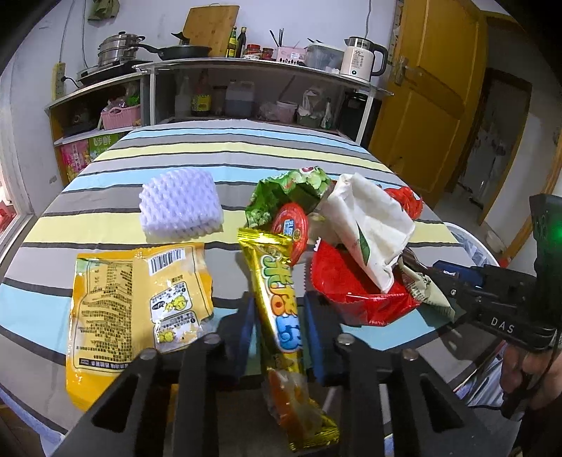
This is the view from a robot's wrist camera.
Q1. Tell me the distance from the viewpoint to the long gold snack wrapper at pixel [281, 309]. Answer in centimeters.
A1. Looks like 9.8 centimeters.

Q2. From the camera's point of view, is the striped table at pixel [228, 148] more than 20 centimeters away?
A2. Yes.

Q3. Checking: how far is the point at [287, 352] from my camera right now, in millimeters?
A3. Close to 85 millimeters.

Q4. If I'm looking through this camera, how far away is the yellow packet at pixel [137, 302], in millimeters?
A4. I'd say 109 millimeters.

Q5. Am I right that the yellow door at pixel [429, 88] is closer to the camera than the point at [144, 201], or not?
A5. No.

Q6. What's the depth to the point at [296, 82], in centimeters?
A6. The point at [296, 82] sits about 105.7 centimeters away.

